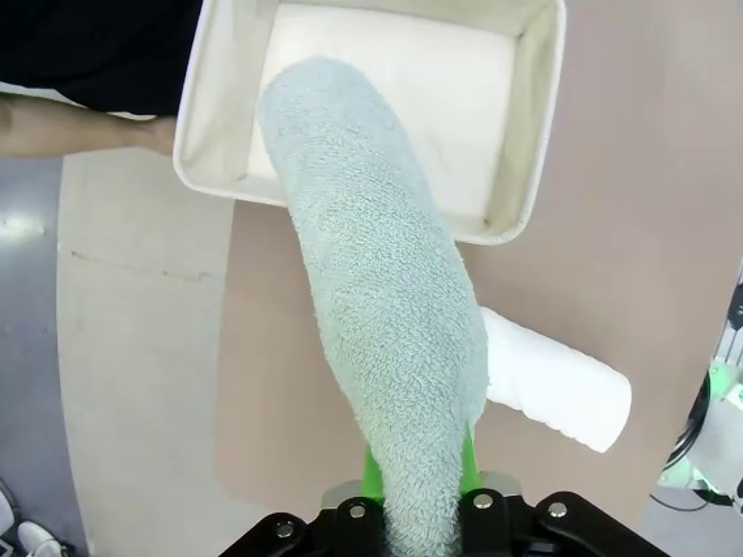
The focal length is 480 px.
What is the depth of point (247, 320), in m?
0.530
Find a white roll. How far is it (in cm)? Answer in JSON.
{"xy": [568, 391], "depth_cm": 43.7}
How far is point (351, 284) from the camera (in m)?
0.144
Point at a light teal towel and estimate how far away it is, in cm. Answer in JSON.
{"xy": [402, 332], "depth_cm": 13.4}
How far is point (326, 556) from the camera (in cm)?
10.0
